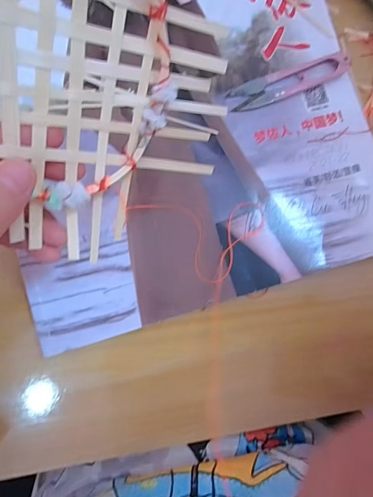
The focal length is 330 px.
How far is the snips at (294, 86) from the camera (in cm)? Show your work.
Endpoints: (229, 105), (349, 64)
Physical size ~ 10.1 cm
Apparent size = sqrt((349 - 229)**2 + (105 - 64)**2) = 127 px
Depth = focal length * physical size / apparent size = 330 * 10.1 / 127 = 26.2 cm
